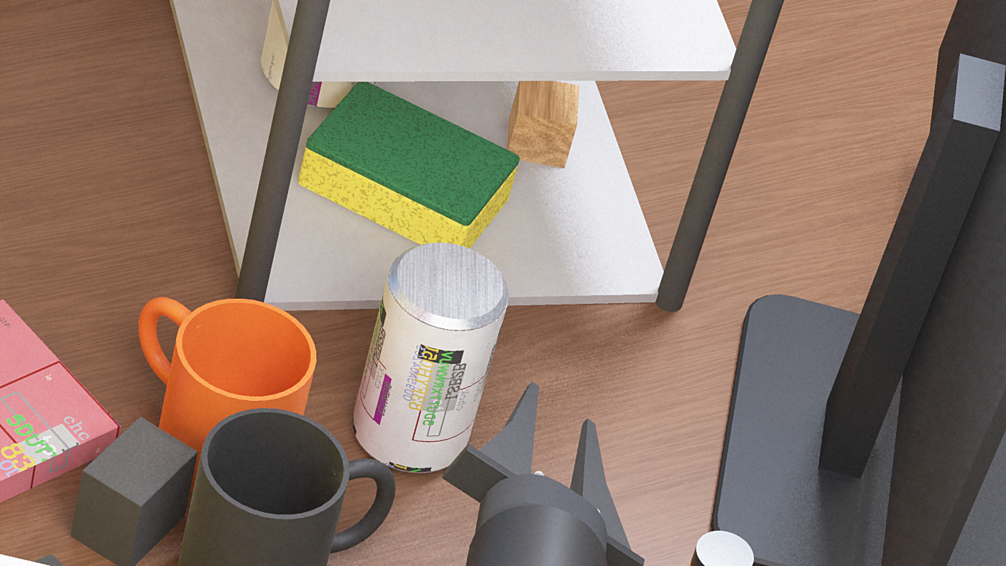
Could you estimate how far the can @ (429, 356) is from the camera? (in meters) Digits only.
1.93
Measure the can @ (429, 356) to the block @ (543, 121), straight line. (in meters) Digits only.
0.28
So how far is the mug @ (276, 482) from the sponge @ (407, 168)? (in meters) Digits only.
0.27
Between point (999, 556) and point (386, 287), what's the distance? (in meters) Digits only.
0.39
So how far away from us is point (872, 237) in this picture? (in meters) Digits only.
2.22
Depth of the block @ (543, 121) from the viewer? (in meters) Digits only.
2.17
